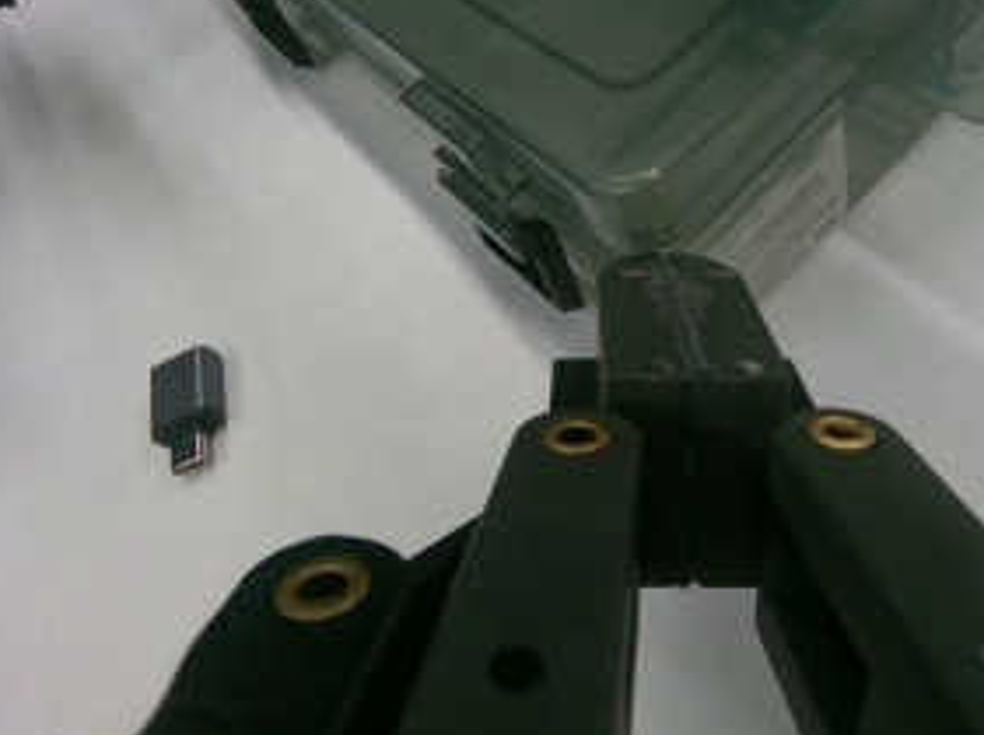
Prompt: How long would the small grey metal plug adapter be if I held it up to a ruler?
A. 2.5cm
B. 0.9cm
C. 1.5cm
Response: A

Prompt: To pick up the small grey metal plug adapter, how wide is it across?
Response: 1.6cm

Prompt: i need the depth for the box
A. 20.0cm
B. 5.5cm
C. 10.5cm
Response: C

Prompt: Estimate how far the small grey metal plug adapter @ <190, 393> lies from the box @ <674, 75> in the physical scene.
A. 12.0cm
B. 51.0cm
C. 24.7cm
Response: A

